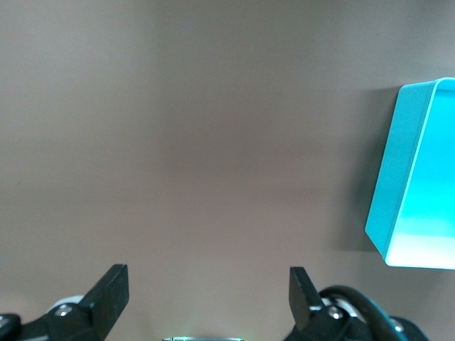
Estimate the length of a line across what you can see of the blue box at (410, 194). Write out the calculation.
Physical span ≈ 32.5 cm
Opposite edges: (410, 84), (410, 266)
Apparent span = 266 - 84 = 182 px
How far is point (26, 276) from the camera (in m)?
0.602
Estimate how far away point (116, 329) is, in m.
0.648
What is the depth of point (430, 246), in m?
0.564
